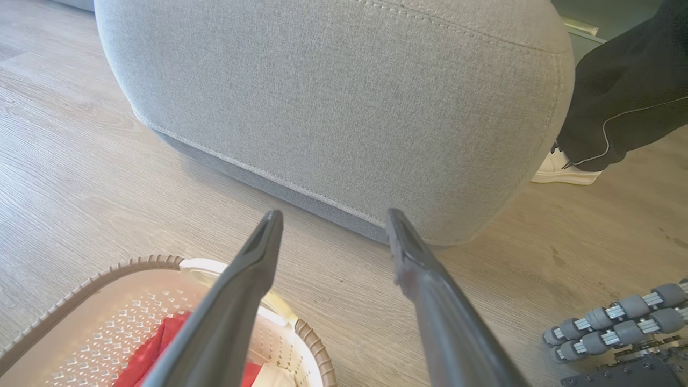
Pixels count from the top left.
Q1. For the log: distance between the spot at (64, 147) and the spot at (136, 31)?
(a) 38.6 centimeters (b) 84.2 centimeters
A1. a

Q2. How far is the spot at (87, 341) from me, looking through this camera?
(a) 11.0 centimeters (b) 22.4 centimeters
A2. b

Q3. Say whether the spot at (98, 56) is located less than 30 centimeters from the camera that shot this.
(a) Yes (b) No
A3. b

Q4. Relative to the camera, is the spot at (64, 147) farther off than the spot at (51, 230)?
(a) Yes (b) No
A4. a

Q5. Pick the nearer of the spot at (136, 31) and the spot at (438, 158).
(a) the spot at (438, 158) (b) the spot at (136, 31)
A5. a

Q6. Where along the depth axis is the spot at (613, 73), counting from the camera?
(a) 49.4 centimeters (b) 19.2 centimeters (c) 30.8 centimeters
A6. a

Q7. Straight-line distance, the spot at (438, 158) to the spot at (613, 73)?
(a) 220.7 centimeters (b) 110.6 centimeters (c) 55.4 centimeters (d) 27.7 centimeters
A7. c

